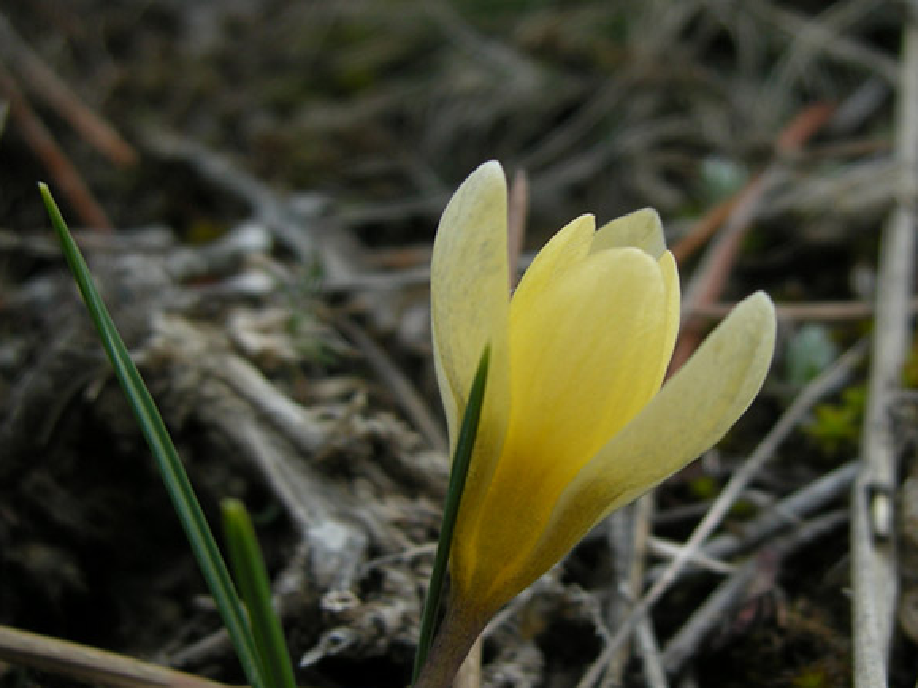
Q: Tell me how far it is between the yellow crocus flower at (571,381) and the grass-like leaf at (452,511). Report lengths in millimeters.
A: It comes to 13 millimetres.
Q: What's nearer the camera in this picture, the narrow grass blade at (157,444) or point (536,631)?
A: That's the narrow grass blade at (157,444).
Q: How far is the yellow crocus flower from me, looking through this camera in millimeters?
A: About 95 millimetres from the camera.
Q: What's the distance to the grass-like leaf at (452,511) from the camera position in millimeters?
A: Somewhere near 94 millimetres.
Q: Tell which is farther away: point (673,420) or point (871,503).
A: Point (871,503) is the farther one.
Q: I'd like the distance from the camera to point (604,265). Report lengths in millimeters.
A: The depth is 94 millimetres.
